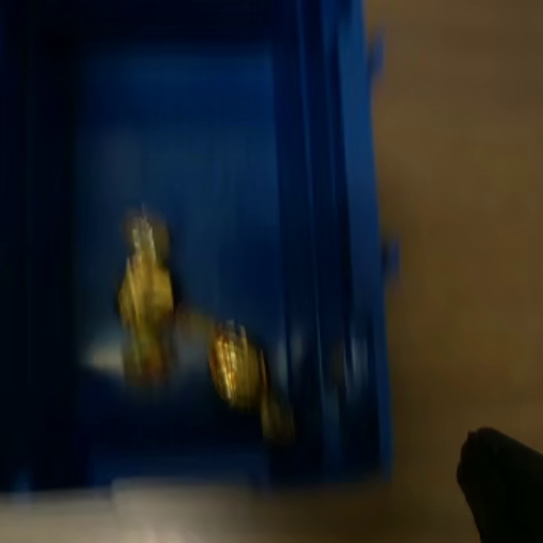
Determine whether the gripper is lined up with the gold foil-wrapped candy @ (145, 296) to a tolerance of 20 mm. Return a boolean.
false

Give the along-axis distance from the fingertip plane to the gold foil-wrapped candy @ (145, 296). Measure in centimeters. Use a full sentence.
Moving straight along its axis, the tool tip reaches the level of the gold foil-wrapped candy @ (145, 296) after 7.9 cm.

